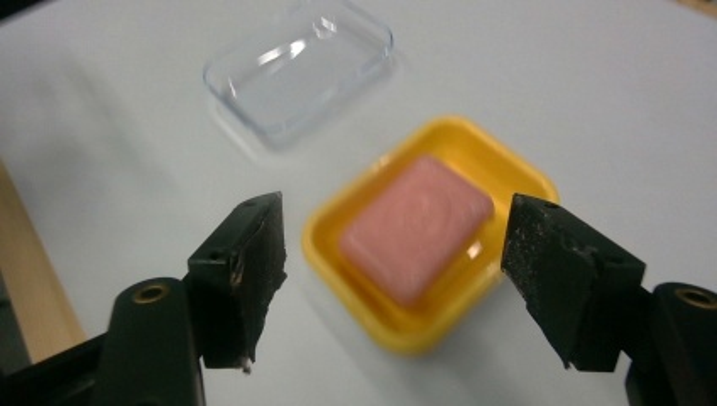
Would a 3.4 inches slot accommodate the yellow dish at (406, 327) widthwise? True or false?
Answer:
false
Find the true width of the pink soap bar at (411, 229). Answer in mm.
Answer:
51 millimeters
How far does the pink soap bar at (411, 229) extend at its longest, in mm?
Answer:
75 millimeters
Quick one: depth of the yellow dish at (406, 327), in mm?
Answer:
181 millimeters
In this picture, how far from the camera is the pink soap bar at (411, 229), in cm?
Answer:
19.3 centimeters
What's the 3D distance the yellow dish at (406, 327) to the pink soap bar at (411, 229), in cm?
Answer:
4.9 centimeters
